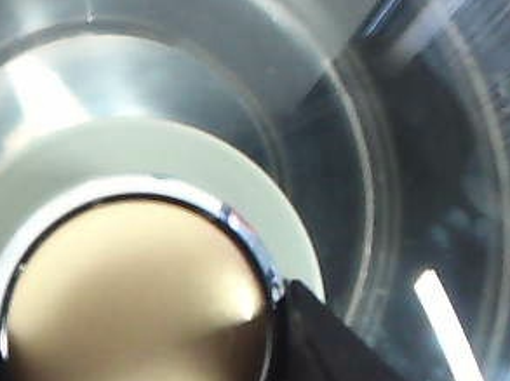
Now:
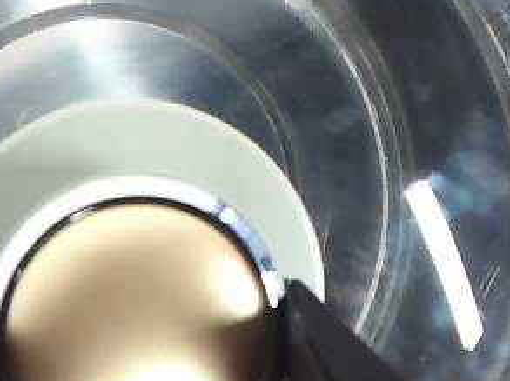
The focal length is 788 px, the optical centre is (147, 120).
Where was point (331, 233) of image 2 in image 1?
[317, 237]
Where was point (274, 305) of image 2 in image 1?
moved
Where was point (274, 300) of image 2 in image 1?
moved
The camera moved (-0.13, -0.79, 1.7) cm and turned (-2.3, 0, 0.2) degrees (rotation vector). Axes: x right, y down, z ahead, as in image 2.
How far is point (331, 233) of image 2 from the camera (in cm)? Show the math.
Same point in image 1: (317, 237)
Lens distortion: small
Corrected for the turn = (317, 237) rotated by (2.3, 0, -0.2) degrees = (316, 204)
Disparity in y = 204 - 233 = -29 px
Pixels from centre = 204 - 120 = 84 px
Depth = (focal length · move down - pixels from centre · move ahead) / disparity = (788 · (-0.79) - 84 · 1.7) / (-29) = (-622.52 - 142.8) / (-29) = -765.32 / (-29) = 26.4 cm
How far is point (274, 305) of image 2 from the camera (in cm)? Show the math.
Same point in image 1: it moved, so can't triangulate
Depth by eye ≈ 11.3 cm
